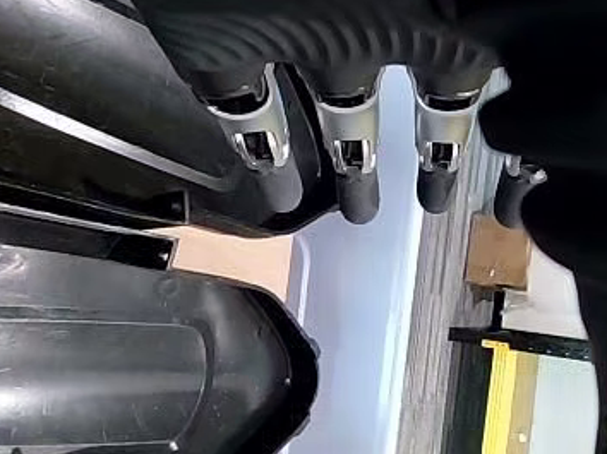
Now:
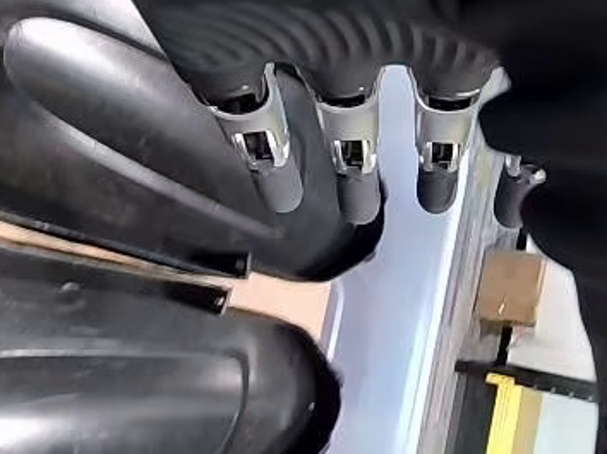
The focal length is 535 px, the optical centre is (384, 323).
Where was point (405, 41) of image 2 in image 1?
on the gripper
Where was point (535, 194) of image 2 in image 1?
on the gripper
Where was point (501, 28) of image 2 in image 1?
on the gripper
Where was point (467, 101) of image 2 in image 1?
on the gripper
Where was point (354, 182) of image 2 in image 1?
on the gripper
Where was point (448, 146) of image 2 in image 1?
on the gripper
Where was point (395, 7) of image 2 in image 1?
on the gripper
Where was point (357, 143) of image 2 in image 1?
on the gripper
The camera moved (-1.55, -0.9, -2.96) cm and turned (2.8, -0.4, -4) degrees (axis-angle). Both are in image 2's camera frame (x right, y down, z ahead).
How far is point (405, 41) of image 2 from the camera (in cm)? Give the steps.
Match in image 1: it moves with the camera, so can't triangulate
Depth ≈ 8.8 cm
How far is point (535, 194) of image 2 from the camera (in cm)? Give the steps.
Match in image 1: it moves with the camera, so can't triangulate
Depth ≈ 7.0 cm
